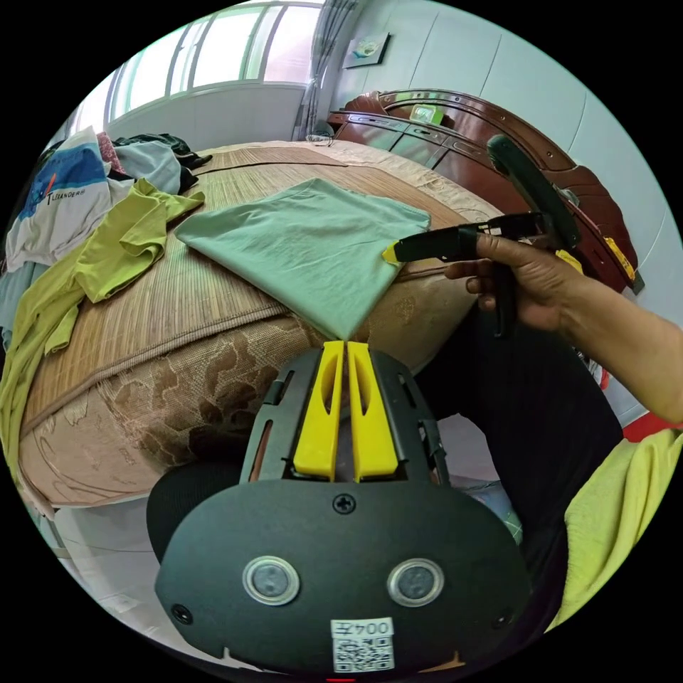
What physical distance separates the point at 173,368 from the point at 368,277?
418 mm

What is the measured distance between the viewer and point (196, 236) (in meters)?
0.384

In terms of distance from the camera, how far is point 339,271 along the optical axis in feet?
1.356

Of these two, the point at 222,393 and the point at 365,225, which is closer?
the point at 222,393

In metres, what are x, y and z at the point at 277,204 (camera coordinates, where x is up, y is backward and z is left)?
(0.457, -0.521, 0.220)

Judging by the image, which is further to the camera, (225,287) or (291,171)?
(291,171)

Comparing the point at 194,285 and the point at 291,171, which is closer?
the point at 194,285

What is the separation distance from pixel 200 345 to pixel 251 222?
0.382m

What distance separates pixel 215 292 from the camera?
1.106 feet

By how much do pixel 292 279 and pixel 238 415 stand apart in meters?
0.281

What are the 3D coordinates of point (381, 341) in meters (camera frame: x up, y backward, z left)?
(0.015, -0.437, -0.079)

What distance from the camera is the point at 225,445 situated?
36.5cm

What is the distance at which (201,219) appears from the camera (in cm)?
38.4

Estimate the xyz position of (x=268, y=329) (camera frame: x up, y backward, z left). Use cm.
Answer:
(3.1, -32.9, 13.3)

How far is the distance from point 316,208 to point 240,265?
0.382 m

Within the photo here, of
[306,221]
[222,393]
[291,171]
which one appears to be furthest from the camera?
[291,171]

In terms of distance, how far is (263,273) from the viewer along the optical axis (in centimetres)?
35.1

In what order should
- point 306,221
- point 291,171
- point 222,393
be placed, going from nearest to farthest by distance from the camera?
1. point 222,393
2. point 306,221
3. point 291,171

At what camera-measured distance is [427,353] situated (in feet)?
2.133

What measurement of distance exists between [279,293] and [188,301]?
0.190 m

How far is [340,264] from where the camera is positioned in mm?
426

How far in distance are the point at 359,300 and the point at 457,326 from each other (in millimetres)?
436

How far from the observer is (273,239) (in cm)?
41.8
